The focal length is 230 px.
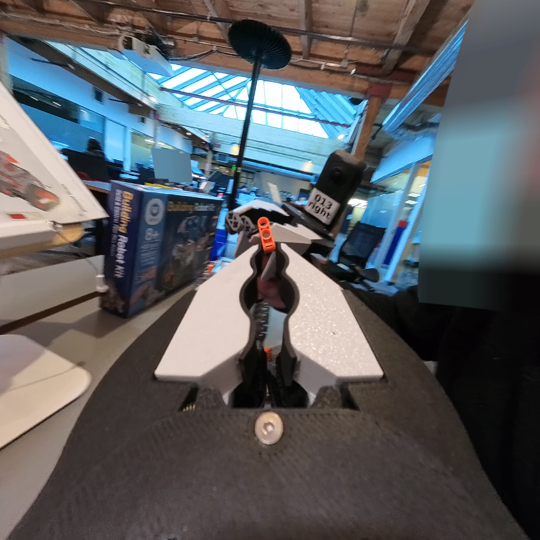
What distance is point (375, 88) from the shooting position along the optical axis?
138.68 inches

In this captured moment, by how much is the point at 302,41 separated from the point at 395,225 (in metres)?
3.516

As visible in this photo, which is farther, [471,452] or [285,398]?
[285,398]

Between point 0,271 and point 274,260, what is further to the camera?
point 0,271

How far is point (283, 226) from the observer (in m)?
0.181

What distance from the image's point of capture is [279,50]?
1402 millimetres

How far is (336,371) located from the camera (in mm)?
64

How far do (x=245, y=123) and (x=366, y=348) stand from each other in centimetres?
185.4

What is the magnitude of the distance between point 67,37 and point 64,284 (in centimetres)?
613.4

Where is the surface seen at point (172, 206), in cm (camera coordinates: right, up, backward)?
(-18.0, 11.6, -42.2)

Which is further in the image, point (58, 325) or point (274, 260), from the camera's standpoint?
point (58, 325)

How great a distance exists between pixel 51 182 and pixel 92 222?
2858mm

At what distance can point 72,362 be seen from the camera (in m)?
0.298

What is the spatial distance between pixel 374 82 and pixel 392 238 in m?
2.752

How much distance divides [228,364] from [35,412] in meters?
0.298

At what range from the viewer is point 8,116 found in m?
0.287

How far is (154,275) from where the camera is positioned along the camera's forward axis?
0.441 m

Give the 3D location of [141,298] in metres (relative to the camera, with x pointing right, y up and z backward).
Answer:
(-0.238, -0.054, -0.425)

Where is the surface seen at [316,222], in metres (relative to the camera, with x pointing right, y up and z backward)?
(0.056, 0.057, -0.278)

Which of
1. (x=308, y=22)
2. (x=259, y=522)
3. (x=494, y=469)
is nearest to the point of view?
(x=259, y=522)

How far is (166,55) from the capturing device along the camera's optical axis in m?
3.787

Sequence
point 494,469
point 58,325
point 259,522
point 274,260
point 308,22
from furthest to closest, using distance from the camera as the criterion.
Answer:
point 308,22 → point 58,325 → point 494,469 → point 274,260 → point 259,522

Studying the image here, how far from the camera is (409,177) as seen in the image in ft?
14.853
